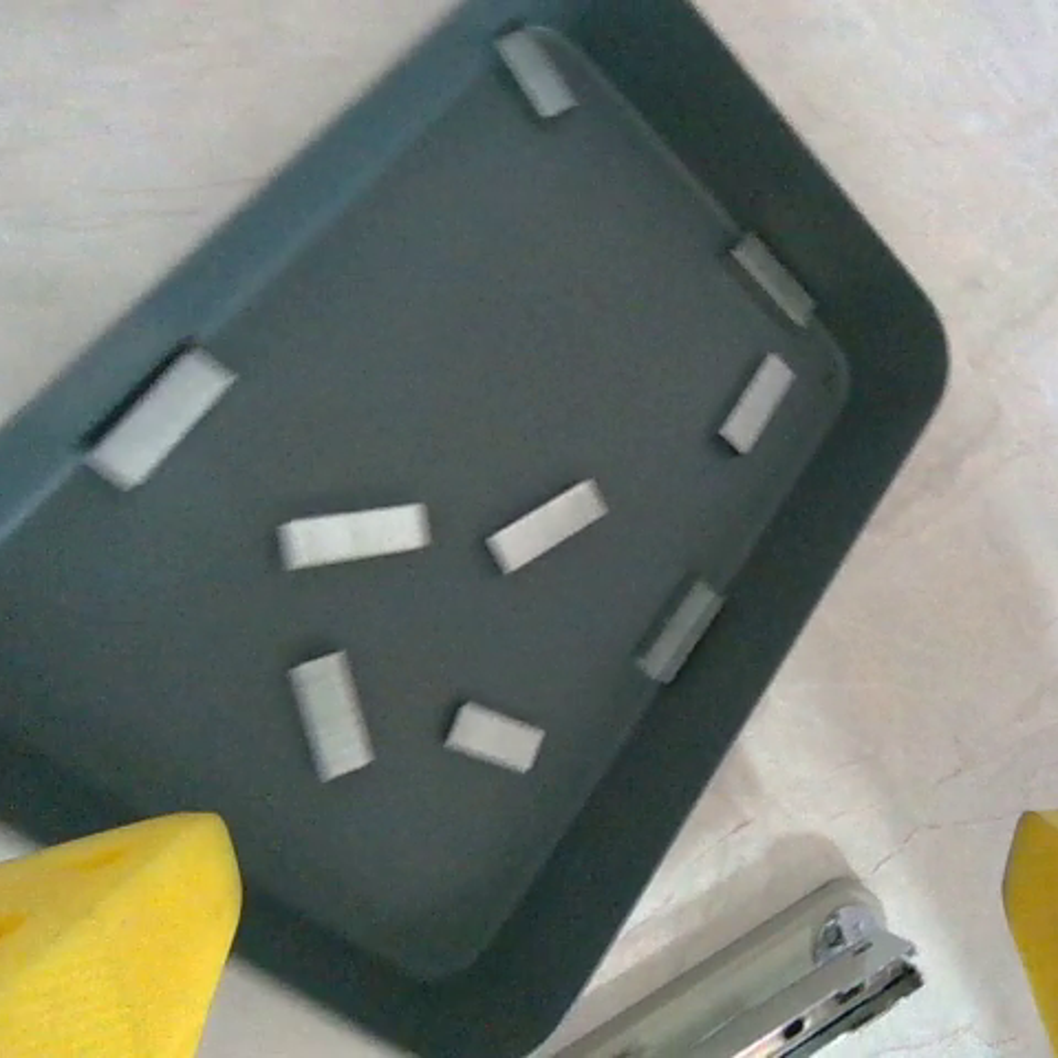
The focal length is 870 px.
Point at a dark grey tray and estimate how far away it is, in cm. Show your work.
Pixel: (486, 307)
Edges: (152, 295), (772, 672)
Apparent span = √((772 − 152)² + (672 − 295)²) = 726 px
Real span ≈ 19.8 cm
Depth = focal length × real span / apparent span = 870 × 19.8 / 726 = 23.7 cm
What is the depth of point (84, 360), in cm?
20.9
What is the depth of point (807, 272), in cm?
30.3
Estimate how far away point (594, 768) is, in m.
0.271
